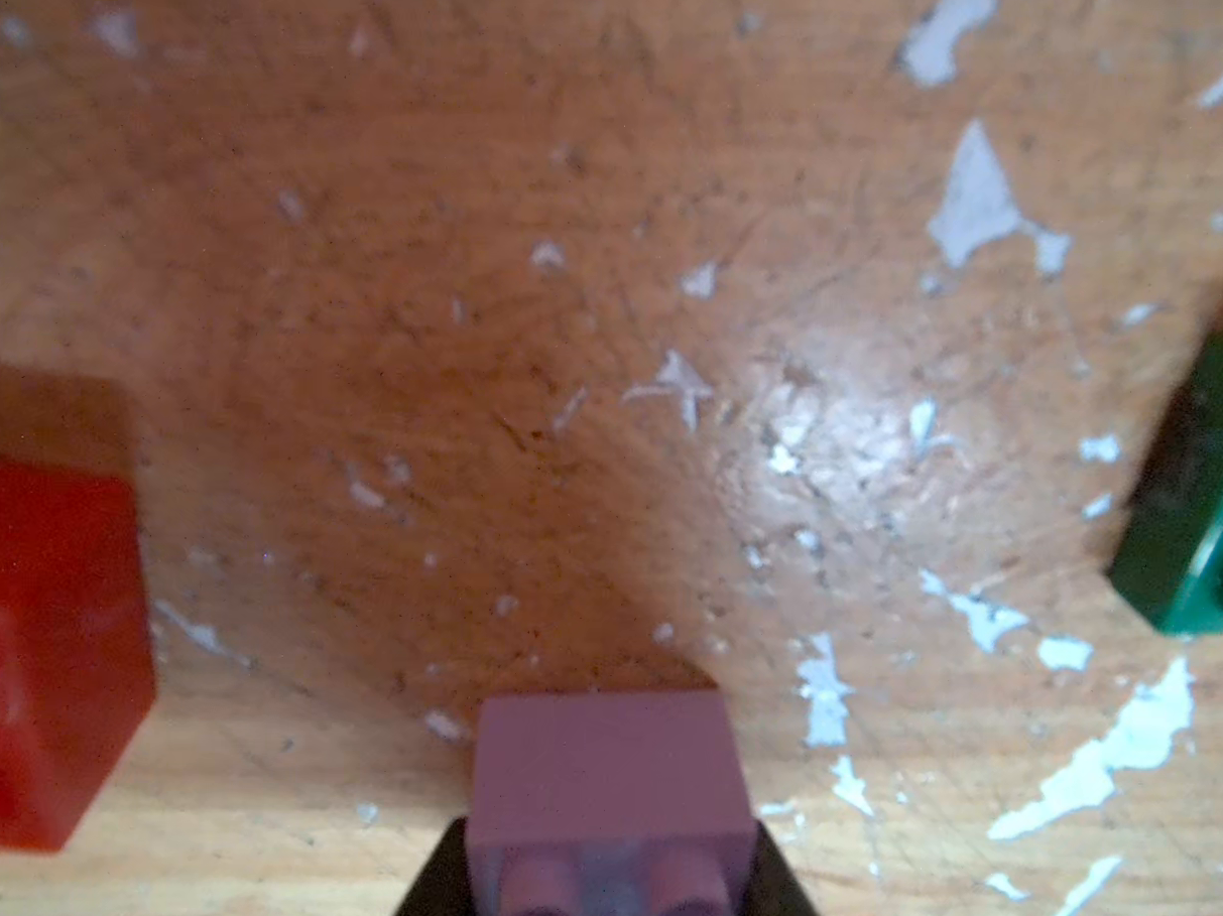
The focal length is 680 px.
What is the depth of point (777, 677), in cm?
8.8
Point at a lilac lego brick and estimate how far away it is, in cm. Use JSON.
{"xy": [609, 834], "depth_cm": 7.2}
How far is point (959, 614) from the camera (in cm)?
8.5
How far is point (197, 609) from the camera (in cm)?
7.7
